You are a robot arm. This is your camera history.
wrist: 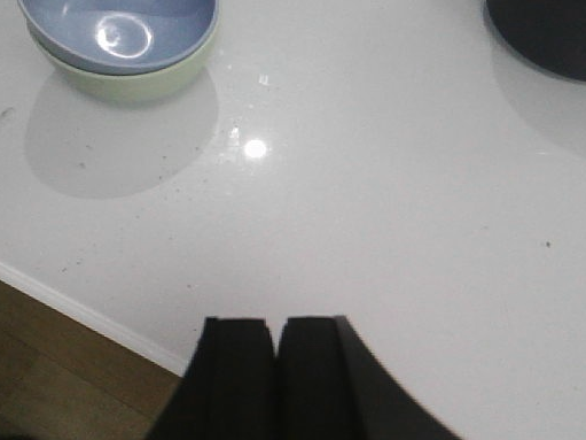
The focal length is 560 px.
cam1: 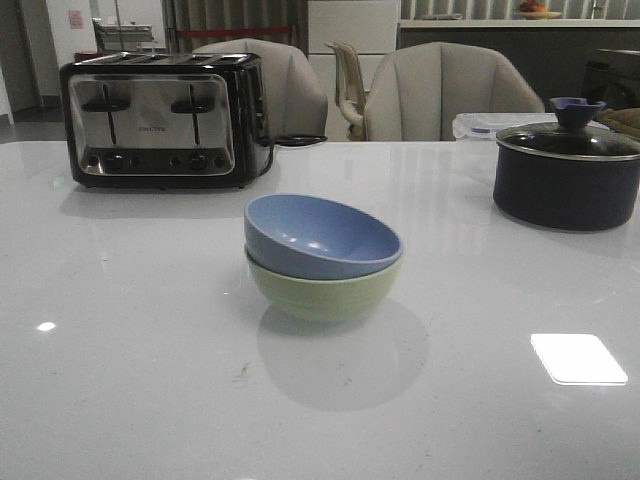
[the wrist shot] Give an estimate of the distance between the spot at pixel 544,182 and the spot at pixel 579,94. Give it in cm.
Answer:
9.7 centimetres
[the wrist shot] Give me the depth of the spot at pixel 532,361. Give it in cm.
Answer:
36.9 centimetres
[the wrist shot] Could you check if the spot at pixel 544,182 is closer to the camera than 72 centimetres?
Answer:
Yes
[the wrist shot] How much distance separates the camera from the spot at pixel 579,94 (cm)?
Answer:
47.5 centimetres
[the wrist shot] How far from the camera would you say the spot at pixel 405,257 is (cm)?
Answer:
39.2 centimetres
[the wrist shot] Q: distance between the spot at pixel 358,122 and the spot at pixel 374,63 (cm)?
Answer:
6.3 centimetres
